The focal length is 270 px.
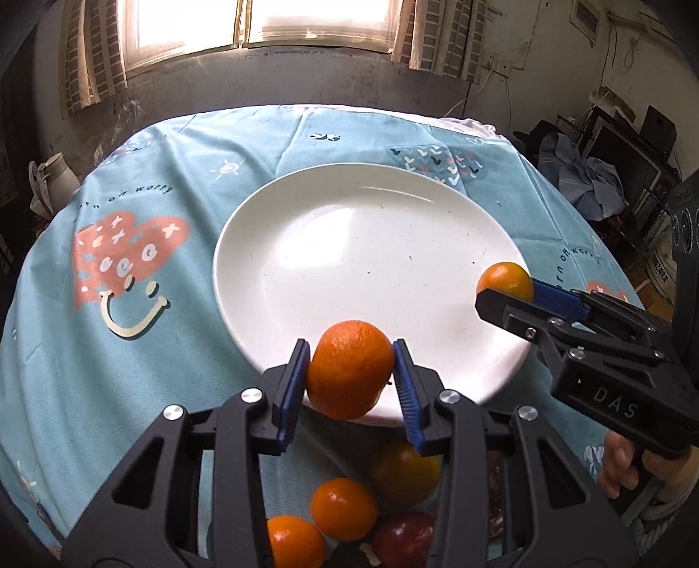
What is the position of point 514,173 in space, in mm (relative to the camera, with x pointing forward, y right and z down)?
(372, 282, -177)

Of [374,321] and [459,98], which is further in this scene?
[459,98]

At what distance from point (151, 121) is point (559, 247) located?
128.0cm

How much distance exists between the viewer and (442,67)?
2.138 feet

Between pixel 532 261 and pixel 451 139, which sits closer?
pixel 532 261

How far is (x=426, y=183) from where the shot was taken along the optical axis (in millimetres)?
274

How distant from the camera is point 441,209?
26.9 centimetres

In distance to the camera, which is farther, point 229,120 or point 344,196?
point 229,120

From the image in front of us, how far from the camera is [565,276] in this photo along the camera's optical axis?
0.785 ft

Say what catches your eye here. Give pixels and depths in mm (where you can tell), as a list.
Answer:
- darker citrus (404, 472): 107 mm
- white plate (349, 245): 233 mm
- red fruit (404, 538)

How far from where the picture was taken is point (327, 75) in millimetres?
783

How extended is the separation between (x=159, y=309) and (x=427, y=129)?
528 mm

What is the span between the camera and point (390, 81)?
82.9 centimetres

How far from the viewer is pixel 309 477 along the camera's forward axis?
0.400 ft

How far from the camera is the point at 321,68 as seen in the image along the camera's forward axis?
75.6 cm

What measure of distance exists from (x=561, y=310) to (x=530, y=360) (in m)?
0.07

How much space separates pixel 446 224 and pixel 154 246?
11.42 inches

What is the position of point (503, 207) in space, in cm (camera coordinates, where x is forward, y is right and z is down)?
(30.3, 20.3, -9.1)
